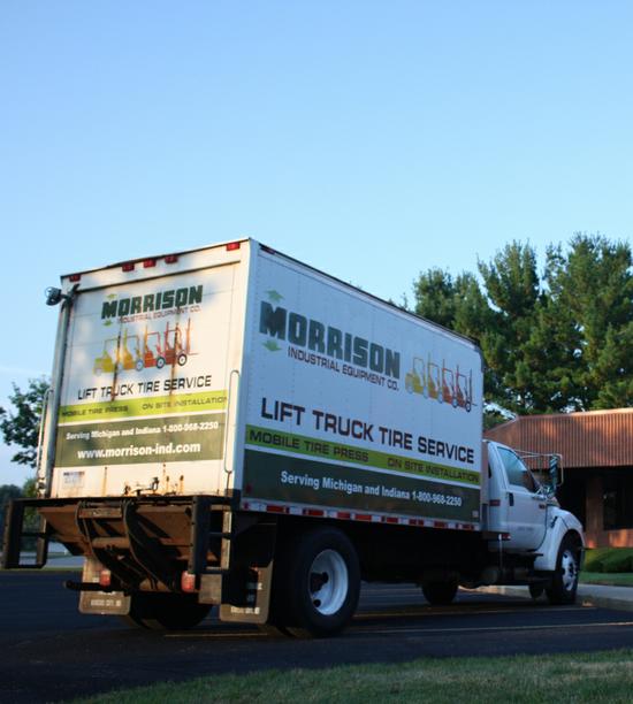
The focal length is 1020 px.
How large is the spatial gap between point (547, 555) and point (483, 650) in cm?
676

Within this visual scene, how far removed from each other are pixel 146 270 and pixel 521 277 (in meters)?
45.4

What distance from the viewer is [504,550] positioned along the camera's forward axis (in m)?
15.1

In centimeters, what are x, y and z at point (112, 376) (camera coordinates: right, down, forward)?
(-233, 28, 1157)

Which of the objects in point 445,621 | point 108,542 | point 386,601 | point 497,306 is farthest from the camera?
point 497,306

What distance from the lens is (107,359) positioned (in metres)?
11.7

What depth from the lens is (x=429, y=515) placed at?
13141 mm

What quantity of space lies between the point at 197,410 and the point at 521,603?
351 inches

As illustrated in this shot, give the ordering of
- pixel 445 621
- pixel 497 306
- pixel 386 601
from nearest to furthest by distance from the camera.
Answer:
pixel 445 621
pixel 386 601
pixel 497 306

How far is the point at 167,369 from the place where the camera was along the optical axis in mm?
11086

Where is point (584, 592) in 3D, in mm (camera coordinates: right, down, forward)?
(4671, 4209, 17719)

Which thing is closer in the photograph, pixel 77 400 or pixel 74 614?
pixel 77 400

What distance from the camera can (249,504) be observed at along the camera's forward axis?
10219 millimetres

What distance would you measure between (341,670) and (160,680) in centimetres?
140

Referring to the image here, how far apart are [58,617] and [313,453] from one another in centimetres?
505

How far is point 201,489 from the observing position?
10.3m

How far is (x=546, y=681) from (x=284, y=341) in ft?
16.3

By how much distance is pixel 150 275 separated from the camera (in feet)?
37.8

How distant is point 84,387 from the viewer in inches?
465

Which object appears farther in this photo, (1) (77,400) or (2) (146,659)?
(1) (77,400)

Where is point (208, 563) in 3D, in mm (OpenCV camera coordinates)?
(-1091, 2141, 10289)

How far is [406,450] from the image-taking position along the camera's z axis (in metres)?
12.8

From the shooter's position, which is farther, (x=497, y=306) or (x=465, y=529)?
(x=497, y=306)
